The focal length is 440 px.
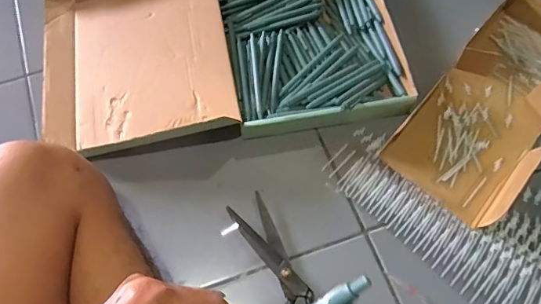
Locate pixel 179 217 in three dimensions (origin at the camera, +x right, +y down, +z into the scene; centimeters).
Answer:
(-12.6, 8.9, 60.9)

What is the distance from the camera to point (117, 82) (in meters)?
0.653

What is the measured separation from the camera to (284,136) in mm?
664

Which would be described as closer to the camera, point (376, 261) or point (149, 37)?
point (376, 261)

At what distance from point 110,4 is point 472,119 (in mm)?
594

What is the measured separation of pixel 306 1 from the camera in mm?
709

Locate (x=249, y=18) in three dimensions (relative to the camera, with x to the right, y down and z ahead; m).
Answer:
(-0.033, -0.212, 0.693)

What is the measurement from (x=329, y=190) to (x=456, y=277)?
18.9 centimetres

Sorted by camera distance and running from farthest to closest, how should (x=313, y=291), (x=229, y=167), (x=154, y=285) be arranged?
1. (x=229, y=167)
2. (x=313, y=291)
3. (x=154, y=285)

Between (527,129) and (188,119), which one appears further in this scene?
(527,129)

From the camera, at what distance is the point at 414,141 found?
2.195 ft

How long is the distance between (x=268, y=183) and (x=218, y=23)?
0.258 m

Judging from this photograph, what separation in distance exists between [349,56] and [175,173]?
318 mm

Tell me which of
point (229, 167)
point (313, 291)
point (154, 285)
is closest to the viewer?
point (154, 285)

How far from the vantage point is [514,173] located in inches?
25.66

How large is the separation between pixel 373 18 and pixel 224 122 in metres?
0.307

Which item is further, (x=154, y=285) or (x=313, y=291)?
(x=313, y=291)

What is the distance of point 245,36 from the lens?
682mm

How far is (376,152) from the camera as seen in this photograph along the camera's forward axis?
2.172ft

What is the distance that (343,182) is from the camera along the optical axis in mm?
643

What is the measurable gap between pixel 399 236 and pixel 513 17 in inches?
16.05

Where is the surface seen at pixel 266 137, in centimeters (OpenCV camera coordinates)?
(-0.6, -2.1, 65.9)

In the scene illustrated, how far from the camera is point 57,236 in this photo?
40.5 centimetres
